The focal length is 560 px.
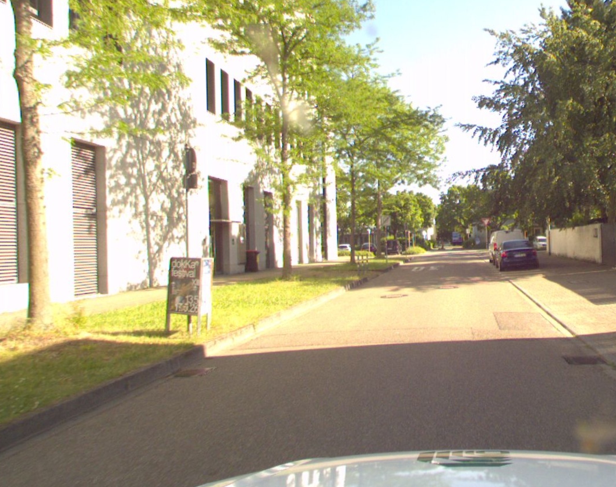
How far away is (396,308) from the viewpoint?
1270 centimetres

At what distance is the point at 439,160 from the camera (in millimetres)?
42076

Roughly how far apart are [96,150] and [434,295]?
430 inches

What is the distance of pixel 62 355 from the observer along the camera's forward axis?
825 centimetres

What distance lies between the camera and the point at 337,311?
43.5 ft

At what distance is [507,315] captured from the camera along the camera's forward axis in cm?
1065

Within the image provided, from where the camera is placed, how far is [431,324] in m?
9.96

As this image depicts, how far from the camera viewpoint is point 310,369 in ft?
23.5

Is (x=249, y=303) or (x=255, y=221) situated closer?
(x=249, y=303)

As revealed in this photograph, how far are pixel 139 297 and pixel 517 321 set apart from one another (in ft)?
35.2

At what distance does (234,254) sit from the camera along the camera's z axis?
91.9 ft

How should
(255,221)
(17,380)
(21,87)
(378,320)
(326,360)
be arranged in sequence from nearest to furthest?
(17,380), (326,360), (21,87), (378,320), (255,221)

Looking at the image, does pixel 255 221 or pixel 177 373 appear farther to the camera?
pixel 255 221

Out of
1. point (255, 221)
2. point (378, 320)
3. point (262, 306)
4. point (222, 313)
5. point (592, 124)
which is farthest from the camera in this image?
point (255, 221)

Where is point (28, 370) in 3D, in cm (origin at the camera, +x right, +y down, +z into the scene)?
(-297, 140, 742)

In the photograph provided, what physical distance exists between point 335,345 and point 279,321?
359 cm

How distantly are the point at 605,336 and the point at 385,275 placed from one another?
1901 cm

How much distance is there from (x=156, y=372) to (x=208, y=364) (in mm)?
638

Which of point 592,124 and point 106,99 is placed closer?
point 106,99

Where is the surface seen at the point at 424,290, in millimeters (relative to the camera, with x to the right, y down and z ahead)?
(3520, 1403, 16471)

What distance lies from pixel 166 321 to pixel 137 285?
31.3 ft

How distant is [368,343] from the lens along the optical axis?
8.57 meters

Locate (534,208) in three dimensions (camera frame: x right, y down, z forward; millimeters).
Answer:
(10518, -1584, 24603)
